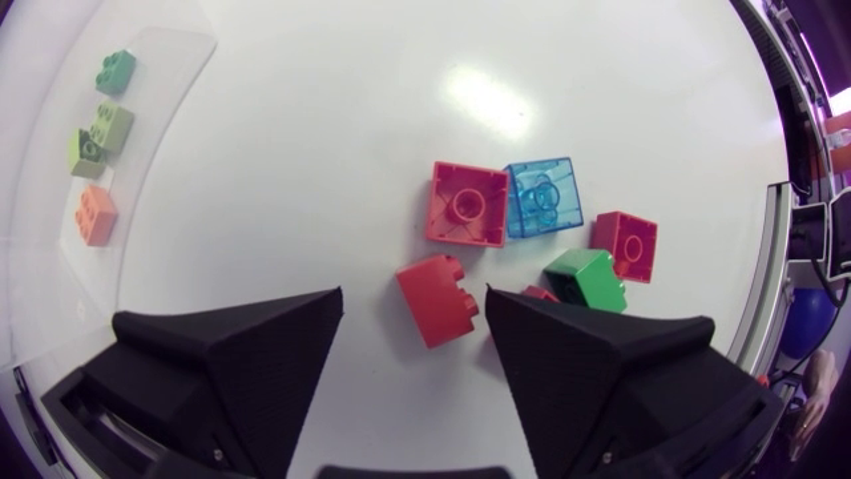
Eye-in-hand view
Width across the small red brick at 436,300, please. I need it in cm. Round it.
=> approximately 2 centimetres
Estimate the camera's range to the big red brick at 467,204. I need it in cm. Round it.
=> approximately 13 centimetres
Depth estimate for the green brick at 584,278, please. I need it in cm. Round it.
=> approximately 11 centimetres
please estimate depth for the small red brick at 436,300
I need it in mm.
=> approximately 107 millimetres
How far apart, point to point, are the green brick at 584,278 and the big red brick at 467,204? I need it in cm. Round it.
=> approximately 6 centimetres
